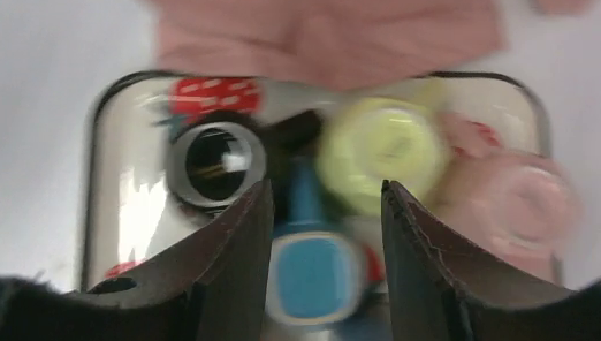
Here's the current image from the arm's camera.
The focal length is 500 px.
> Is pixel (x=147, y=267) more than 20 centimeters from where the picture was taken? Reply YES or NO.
NO
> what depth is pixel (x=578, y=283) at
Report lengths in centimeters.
38.2 centimeters
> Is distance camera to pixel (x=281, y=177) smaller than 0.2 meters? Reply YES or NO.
NO
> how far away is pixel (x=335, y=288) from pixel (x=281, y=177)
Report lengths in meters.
0.071 meters
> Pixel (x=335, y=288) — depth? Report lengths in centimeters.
27.7 centimeters
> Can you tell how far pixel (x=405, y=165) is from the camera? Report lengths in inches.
11.1 inches
